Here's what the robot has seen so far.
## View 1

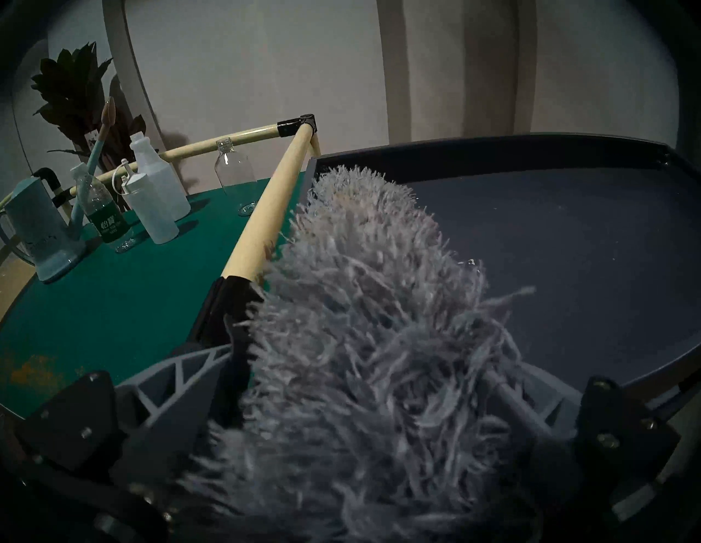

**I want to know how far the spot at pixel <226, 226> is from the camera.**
0.475 m

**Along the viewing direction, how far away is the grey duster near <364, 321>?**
0.078 m

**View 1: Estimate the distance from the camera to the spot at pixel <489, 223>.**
0.288 m

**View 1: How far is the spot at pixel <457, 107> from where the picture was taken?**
1.431 m

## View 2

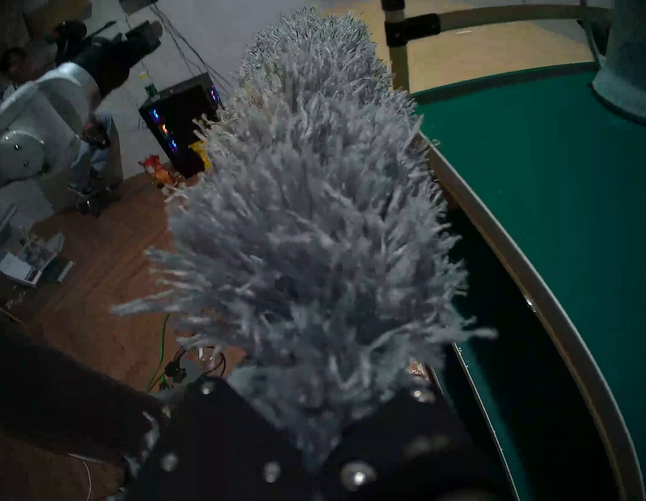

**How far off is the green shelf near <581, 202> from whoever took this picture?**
0.264 m

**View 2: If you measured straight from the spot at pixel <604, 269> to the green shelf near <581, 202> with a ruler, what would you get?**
0.083 m

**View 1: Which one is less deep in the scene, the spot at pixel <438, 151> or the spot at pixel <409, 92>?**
The spot at pixel <438, 151>

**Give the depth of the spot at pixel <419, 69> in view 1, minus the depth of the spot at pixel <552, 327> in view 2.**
1.083 m

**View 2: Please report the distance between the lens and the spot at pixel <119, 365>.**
1.232 m

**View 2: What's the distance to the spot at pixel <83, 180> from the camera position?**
2.151 m

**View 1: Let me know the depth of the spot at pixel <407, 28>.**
1.174 m

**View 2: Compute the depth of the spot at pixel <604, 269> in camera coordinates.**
0.216 m

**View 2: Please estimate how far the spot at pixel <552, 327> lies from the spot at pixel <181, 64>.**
2.473 m

